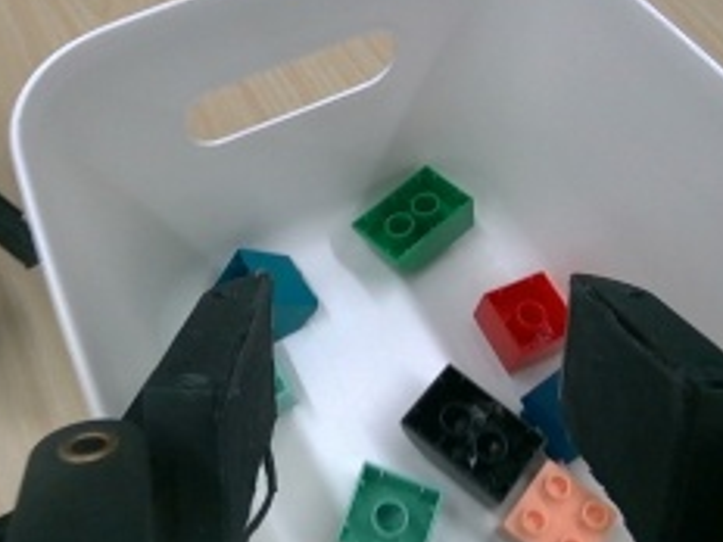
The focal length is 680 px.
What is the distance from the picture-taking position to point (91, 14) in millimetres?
409

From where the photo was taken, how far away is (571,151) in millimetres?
256

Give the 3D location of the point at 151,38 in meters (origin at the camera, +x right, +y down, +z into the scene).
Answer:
(-0.062, -0.069, 0.200)

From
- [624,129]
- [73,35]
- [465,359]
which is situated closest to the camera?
[624,129]

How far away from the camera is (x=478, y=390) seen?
264 millimetres

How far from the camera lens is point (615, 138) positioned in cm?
23.4

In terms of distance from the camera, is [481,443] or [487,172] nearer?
[481,443]

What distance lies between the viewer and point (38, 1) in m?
0.414

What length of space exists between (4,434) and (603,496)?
0.806 feet

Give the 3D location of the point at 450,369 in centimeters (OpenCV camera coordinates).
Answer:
(3.5, 3.9, 26.8)

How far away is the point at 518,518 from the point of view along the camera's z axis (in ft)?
0.808

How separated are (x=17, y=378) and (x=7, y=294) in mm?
44

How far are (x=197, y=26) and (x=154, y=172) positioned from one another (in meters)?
0.058

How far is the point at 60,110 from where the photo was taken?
193 mm

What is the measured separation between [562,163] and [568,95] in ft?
0.098

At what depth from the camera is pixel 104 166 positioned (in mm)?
221

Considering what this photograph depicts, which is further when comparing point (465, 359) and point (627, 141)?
point (465, 359)

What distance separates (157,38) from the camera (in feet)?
0.661

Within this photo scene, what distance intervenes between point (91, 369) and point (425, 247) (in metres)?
0.183

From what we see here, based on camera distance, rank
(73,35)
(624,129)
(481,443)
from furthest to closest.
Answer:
1. (73,35)
2. (481,443)
3. (624,129)

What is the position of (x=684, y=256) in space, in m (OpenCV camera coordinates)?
(0.110, -0.005, 0.230)

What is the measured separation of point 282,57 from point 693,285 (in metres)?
0.160

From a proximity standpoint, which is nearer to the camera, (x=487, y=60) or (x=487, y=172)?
(x=487, y=60)
